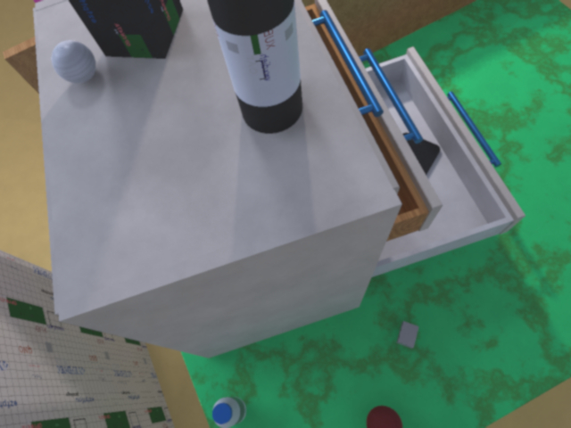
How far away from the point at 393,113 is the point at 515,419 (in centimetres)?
115.3

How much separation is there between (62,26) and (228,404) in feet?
1.93

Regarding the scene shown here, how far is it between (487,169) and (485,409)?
394mm

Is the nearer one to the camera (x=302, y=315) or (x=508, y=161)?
(x=302, y=315)

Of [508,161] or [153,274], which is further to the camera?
[508,161]

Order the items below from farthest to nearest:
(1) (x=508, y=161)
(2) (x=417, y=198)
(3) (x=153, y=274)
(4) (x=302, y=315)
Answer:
(1) (x=508, y=161) → (4) (x=302, y=315) → (2) (x=417, y=198) → (3) (x=153, y=274)

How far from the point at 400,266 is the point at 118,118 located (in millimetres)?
484

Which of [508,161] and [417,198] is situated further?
[508,161]

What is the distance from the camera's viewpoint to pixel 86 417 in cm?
93.7

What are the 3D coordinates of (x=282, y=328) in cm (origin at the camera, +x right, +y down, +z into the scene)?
(-0.6, 20.3, 70.2)

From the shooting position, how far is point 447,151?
736 mm

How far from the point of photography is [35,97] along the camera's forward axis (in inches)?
83.37

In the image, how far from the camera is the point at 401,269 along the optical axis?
777 mm

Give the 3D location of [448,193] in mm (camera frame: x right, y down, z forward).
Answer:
(286, -37, 716)

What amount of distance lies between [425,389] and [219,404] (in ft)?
1.15

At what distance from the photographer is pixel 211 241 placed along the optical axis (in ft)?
1.10

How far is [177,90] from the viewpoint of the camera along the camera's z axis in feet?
1.33

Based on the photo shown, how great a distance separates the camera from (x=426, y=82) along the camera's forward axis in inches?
29.10

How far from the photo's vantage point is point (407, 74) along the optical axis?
2.575ft

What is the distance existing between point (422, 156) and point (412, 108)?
11.6 cm

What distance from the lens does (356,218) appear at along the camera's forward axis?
0.33 meters

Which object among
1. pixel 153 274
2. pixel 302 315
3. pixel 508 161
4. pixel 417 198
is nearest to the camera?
pixel 153 274

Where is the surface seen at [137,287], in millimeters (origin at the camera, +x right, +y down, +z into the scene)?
(-124, 62, 324)
